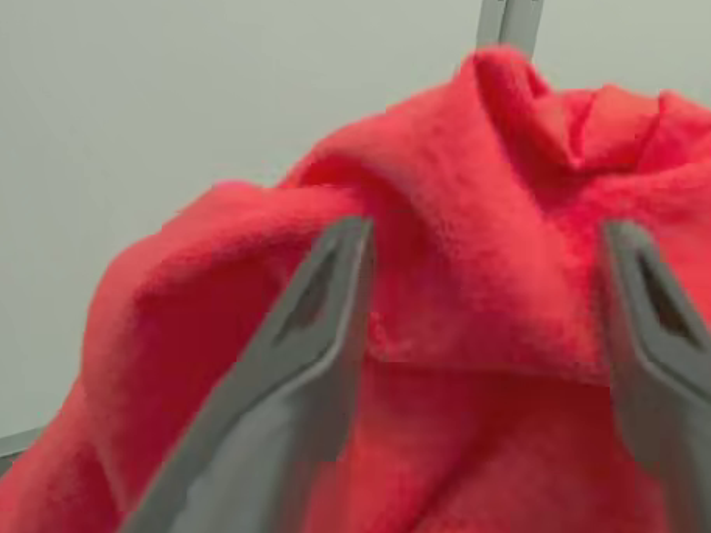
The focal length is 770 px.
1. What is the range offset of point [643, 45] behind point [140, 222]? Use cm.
19.2 centimeters
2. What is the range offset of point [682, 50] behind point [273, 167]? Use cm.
19.7 centimeters
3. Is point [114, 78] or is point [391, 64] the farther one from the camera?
Point [391, 64]
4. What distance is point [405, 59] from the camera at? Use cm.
70.5 centimeters
